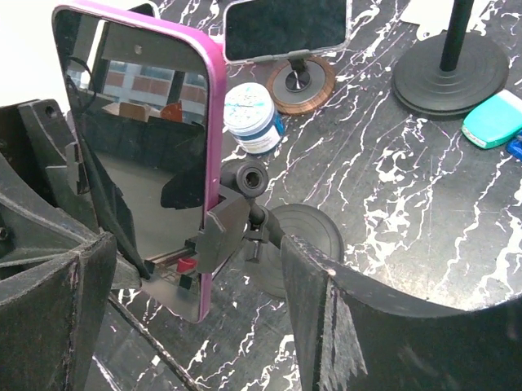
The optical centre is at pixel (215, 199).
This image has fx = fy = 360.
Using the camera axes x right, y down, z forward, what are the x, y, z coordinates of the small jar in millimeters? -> (46, -99, 411)
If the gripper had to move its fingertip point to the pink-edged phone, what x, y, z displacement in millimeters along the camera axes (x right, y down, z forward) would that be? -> (-21, -35, -9)
